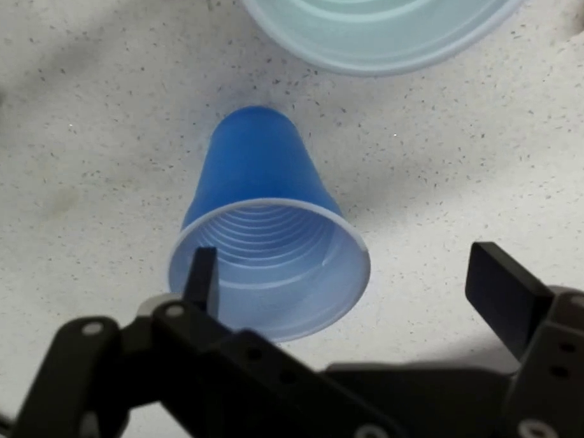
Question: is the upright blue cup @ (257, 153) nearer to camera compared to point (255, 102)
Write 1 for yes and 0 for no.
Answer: 1

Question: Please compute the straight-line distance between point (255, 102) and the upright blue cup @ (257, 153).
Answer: Approximately 7.3 centimetres.

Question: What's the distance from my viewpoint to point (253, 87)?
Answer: It's roughly 26.6 centimetres from the lens.

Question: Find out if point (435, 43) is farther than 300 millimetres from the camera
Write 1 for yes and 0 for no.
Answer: 0

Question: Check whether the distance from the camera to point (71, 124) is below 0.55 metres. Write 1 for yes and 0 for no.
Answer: 1

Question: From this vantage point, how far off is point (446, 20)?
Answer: I'd say 15.2 centimetres.

